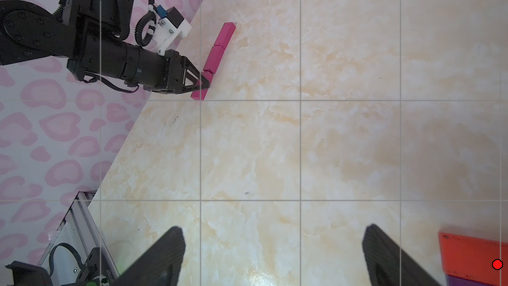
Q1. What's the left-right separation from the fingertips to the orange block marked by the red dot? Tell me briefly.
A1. Close to 17.8 centimeters right.

